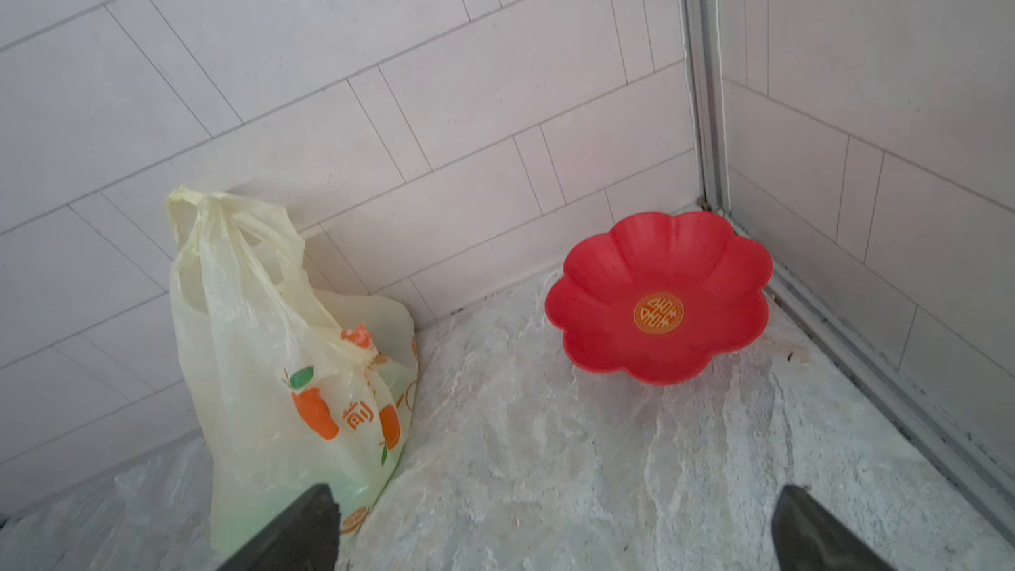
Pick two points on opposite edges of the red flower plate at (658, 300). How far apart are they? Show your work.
Physical size ≈ 24.1 cm
Edges: (565, 348), (760, 245)
Size in pixels = √((760 − 565)² + (348 − 245)²) = 221 px
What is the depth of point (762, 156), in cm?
53.5
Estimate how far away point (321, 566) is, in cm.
8.2
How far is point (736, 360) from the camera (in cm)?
46.2
